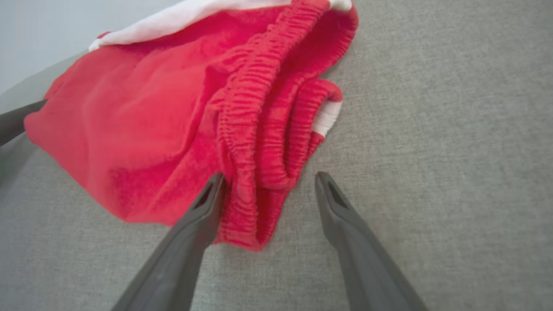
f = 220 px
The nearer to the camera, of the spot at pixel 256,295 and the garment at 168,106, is the spot at pixel 256,295.
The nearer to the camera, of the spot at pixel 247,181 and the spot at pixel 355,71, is the spot at pixel 247,181.
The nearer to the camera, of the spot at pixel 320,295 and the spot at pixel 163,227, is the spot at pixel 320,295.
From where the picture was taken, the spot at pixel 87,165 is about 12.9 cm away.
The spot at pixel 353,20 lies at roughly 11.5 cm from the camera.
